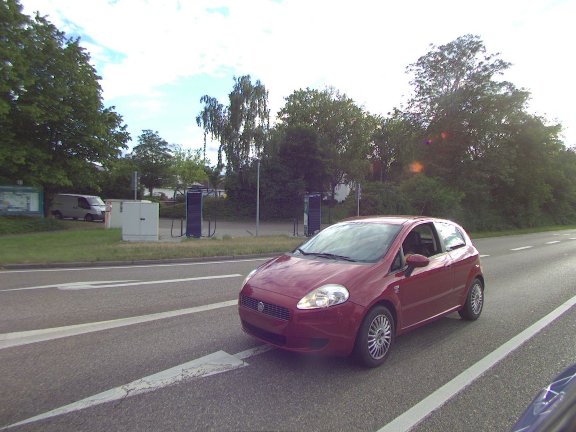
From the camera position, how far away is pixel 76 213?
26567 mm

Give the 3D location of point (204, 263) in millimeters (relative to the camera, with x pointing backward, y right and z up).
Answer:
(-10004, -2369, -1302)

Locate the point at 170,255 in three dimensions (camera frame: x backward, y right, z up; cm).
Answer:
(-1063, -356, -114)

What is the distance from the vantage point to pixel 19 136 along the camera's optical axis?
19.9m

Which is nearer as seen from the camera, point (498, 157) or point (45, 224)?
point (45, 224)

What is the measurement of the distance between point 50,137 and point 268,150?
17852 mm

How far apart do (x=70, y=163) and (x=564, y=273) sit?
21.6m

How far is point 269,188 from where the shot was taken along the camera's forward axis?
118 feet

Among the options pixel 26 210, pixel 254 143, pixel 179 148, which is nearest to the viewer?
pixel 26 210

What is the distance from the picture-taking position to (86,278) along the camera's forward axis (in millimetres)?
7494

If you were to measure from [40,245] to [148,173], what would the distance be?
34.7 metres

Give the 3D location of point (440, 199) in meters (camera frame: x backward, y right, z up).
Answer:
(-27.46, 11.38, 1.22)

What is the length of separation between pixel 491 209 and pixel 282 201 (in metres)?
20.5

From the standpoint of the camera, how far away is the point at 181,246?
13040mm

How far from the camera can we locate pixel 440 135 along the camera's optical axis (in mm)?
37797

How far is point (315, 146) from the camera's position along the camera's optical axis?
36712 mm

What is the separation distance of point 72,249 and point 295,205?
26944 mm

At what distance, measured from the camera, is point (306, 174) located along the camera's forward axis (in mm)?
38676

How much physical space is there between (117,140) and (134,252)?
1446 centimetres

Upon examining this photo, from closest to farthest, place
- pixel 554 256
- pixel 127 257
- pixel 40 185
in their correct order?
pixel 127 257 < pixel 554 256 < pixel 40 185

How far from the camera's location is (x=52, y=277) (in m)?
7.56

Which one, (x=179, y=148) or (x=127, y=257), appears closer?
(x=127, y=257)

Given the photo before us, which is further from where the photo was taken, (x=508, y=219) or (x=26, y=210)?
(x=508, y=219)
